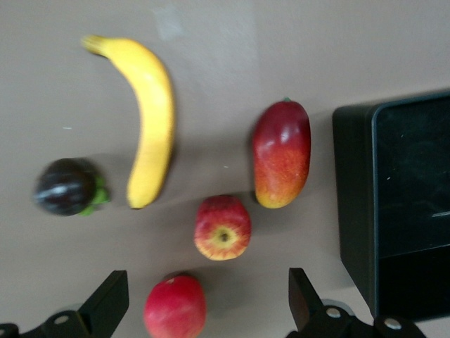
**Question:** How would the gripper need to translate, in its own coordinates, for its tips to touch the banana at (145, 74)? Reply in plain English.
**Answer:** Should be 71 mm left, 150 mm up and 120 mm forward.

**Question:** Sideways move to line up with the apple at (222, 234), please. Reply in plain English.
**Answer:** About 5 mm right, I think.

**Question:** Please report the left/right offset of the box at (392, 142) from the gripper. Reply in plain English.
**Answer:** 216 mm right, approximately.

**Question:** How far does the TCP still need to travel forward to reach the level of the box? Reply in plain English.
**Answer:** About 180 mm along the axis.

**Question:** How far forward must the end effector still travel before its fingertips draw even with the apple at (222, 234)? Reply in plain English.
**Answer:** The apple at (222, 234) is 127 mm ahead.

